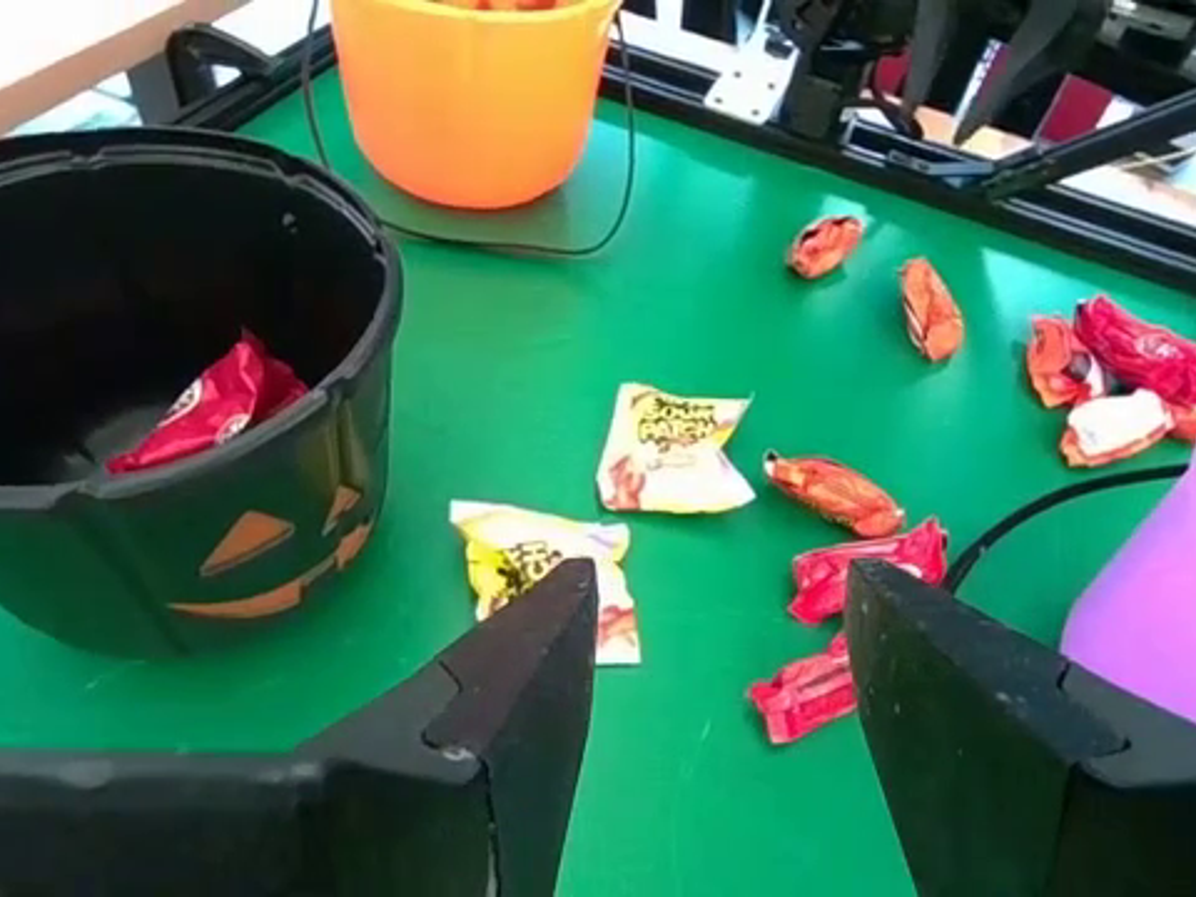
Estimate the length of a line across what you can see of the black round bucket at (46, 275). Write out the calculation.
Real span ≈ 18.9 cm
Opposite edges: (108, 133), (108, 651)
Apparent span = 651 − 133 = 518 px
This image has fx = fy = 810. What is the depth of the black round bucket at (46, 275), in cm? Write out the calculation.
Depth = focal length × real span ÷ apparent span = 810 × 18.9 ÷ 518 = 29.6 cm
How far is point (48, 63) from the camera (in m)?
0.51
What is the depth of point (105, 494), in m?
0.20
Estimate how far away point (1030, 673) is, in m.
0.07
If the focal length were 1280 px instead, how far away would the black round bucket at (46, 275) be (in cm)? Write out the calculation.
Depth = focal length × real span ÷ apparent span = 1280 × 18.9 ÷ 518 = 46.7 cm
